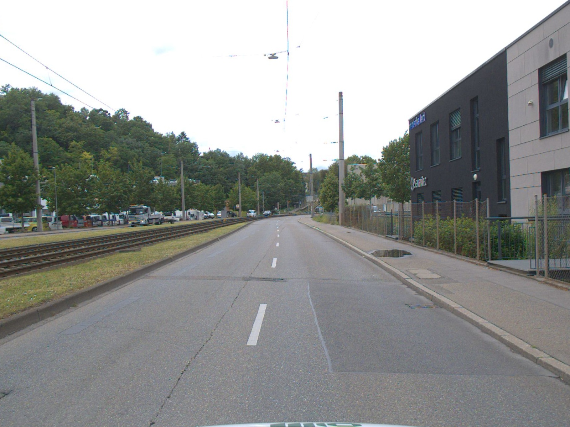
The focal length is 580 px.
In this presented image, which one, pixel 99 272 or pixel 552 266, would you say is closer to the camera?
pixel 552 266

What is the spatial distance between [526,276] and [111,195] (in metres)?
72.3

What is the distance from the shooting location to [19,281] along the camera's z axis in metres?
11.9

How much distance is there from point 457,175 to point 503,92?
712 cm

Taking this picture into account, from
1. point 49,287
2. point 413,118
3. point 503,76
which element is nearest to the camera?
point 49,287

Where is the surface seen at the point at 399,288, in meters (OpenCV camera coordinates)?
(2.41, 1.49, 12.08)

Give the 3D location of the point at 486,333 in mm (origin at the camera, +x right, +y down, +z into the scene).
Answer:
(2598, 1478, 7416)

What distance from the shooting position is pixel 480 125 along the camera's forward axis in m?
25.8

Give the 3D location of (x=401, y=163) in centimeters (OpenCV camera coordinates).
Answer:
(1147, -470, 5646)

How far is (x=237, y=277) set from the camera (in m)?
13.4

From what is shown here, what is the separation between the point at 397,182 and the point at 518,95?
1482 inches

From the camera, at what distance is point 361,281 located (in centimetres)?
1308

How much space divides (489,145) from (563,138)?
6.71 m

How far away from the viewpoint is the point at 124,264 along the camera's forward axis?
15.8 meters

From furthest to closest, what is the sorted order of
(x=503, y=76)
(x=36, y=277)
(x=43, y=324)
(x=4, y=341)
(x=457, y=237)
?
1. (x=503, y=76)
2. (x=457, y=237)
3. (x=36, y=277)
4. (x=43, y=324)
5. (x=4, y=341)

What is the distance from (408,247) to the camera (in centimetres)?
2190

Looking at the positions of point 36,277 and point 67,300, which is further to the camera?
point 36,277

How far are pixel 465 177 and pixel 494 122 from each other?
449 cm

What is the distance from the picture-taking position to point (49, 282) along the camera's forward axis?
11571 mm

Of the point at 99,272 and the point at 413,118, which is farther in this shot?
the point at 413,118

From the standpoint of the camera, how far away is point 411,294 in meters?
11.2

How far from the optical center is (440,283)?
11884mm

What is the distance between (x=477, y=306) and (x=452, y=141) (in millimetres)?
23050
